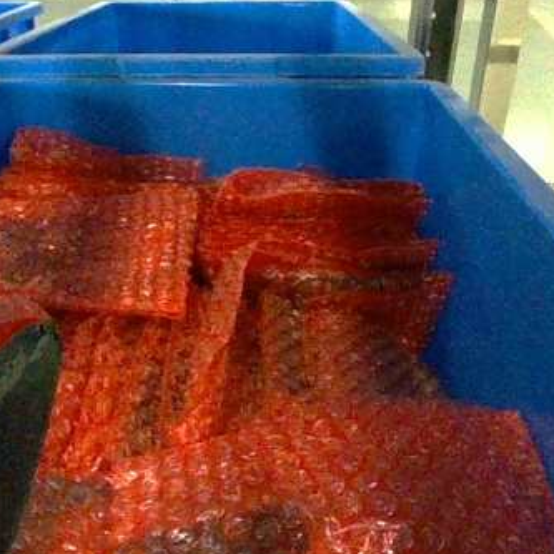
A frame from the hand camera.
Operator question: is the red bubble wrap seen at (220, 328) to the gripper's left in this view? Format: JSON -> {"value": true}
Along the line the hand is pointing, how far ahead of the fingertips does the red bubble wrap seen at (220, 328) lie, in centimeters? Format: JSON -> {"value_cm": 17.5}
